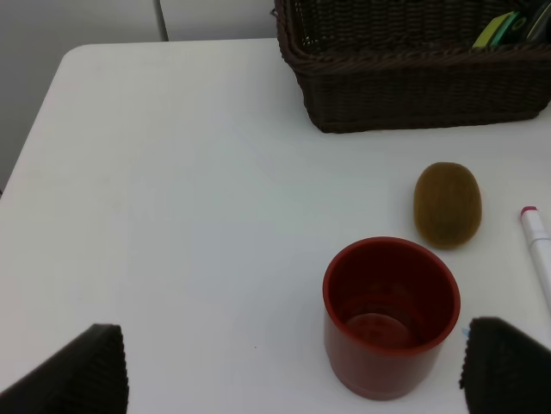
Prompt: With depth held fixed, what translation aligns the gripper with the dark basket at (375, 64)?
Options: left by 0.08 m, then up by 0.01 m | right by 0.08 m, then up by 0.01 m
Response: right by 0.08 m, then up by 0.01 m

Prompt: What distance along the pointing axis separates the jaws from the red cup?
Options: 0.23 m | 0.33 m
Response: 0.23 m

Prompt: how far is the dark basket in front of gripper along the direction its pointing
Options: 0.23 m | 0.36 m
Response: 0.36 m

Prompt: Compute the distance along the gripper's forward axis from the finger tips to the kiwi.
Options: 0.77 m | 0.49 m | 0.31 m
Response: 0.31 m

